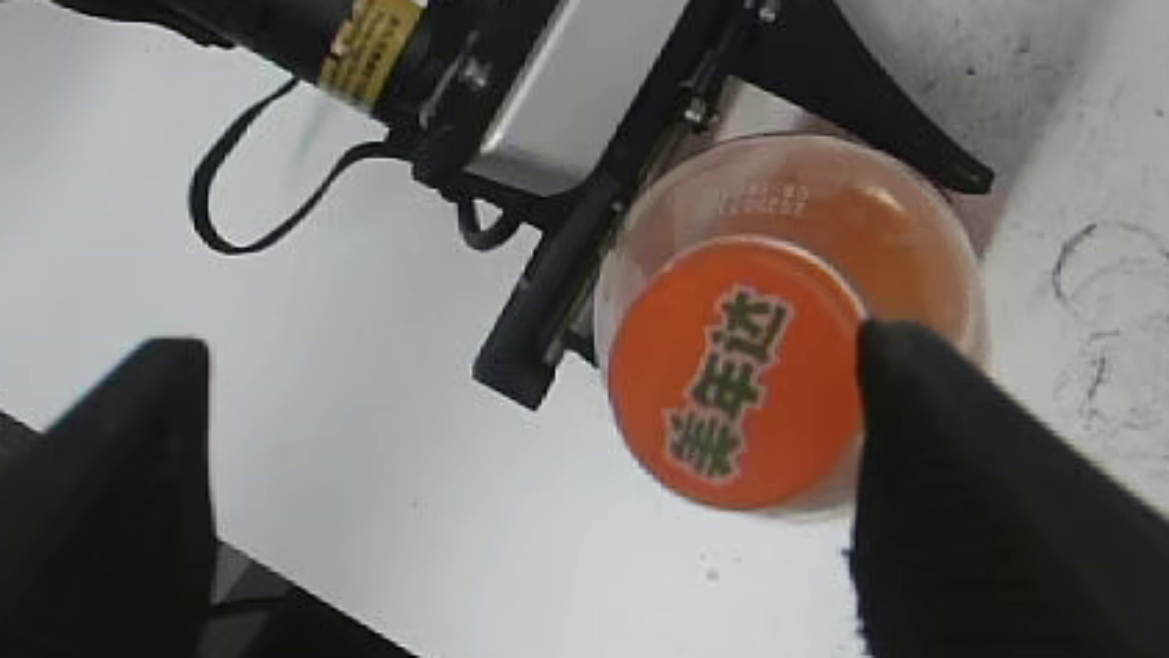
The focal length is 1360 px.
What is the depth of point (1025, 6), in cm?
37.0
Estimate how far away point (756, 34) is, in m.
0.33
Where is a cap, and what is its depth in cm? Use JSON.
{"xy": [737, 401], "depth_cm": 14.8}
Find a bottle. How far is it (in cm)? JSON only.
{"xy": [742, 279], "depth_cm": 15.0}
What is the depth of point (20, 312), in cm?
46.4
